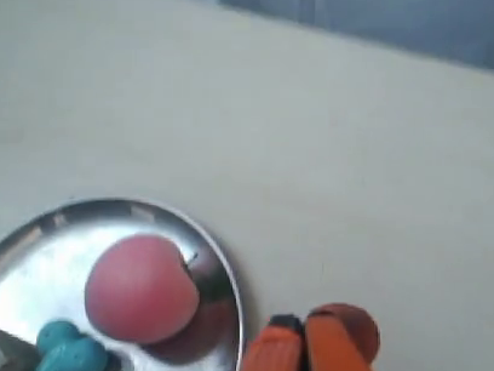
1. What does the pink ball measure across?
About 7.5 cm
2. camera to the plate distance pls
About 50.1 cm
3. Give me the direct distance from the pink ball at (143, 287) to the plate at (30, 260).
About 15.1 cm
